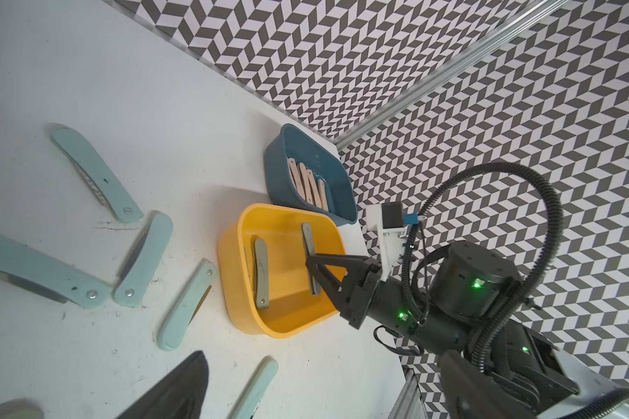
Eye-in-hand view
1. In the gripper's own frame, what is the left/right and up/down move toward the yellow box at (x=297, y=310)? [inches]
1.1 in left and 8.3 in down.
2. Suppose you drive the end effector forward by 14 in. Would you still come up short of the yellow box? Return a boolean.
False
